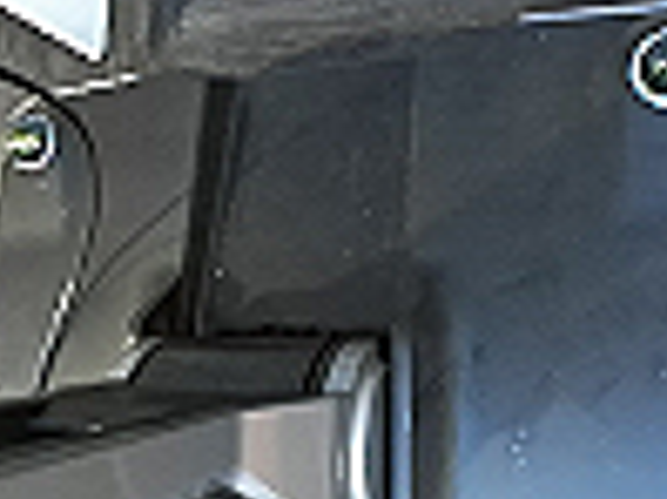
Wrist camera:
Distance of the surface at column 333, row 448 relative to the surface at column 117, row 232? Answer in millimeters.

302 millimetres

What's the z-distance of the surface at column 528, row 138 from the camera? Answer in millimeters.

406 millimetres

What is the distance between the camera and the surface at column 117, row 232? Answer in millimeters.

517 millimetres

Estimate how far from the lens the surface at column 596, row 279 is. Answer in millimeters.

367 millimetres

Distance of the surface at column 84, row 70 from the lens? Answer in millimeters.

897 millimetres

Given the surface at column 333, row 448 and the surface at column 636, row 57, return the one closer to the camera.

the surface at column 333, row 448

